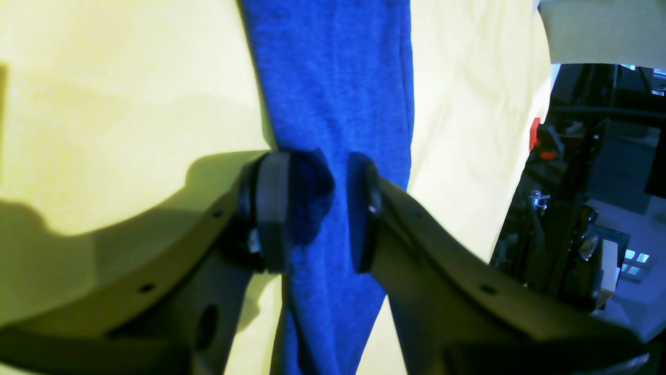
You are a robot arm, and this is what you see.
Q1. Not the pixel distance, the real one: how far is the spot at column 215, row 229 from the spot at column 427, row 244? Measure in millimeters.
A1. Roughly 54 mm.

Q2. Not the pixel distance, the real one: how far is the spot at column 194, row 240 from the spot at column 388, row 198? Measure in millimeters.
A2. Roughly 54 mm.

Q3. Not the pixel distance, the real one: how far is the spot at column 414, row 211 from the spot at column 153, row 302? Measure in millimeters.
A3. Roughly 65 mm.

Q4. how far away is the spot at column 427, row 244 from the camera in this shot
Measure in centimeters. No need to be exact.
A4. Maybe 7 cm.

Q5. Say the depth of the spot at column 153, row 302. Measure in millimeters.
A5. It's about 52 mm away.

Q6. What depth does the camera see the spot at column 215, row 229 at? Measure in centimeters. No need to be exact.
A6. Close to 7 cm.

